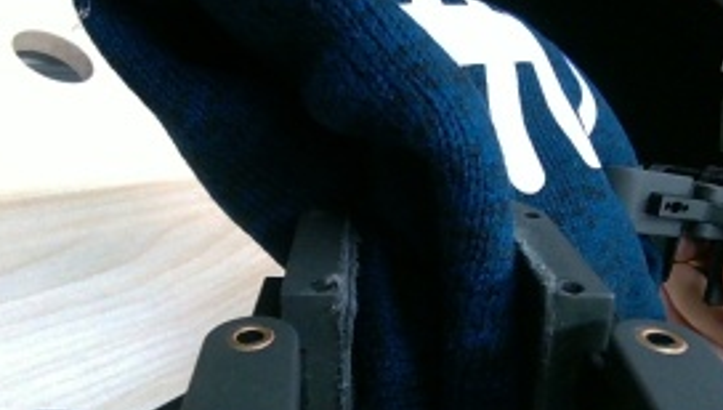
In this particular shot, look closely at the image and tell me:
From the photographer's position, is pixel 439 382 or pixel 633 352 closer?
pixel 633 352

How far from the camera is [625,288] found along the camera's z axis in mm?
160

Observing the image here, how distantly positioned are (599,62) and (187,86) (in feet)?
4.38

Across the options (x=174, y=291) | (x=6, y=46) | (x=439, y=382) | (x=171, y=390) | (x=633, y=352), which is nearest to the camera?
(x=633, y=352)

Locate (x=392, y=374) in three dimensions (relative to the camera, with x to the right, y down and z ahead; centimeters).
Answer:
(0.5, 2.5, 8.7)

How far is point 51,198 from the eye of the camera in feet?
1.03

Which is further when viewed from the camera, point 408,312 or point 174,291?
point 174,291

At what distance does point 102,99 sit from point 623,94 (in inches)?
46.07

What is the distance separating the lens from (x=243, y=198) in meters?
0.10

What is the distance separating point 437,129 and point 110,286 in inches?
10.45

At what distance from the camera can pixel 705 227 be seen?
0.724 ft

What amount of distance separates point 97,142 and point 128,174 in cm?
2.8

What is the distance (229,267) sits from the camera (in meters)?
0.36

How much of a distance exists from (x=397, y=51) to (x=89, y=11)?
2.22 inches

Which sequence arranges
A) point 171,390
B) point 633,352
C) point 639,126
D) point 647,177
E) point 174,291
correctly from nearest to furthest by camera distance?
point 633,352
point 647,177
point 171,390
point 174,291
point 639,126

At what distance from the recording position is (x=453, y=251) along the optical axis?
82 mm

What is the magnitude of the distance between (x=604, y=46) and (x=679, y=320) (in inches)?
44.76

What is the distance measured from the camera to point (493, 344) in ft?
0.27

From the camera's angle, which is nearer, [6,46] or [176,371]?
[176,371]

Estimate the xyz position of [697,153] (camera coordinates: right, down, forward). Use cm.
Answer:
(72.1, -11.1, 122.1)

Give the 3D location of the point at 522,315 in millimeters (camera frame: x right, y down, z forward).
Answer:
(23, 16, 82)

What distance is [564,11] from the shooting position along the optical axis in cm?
128.3

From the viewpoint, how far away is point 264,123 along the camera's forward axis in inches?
3.94
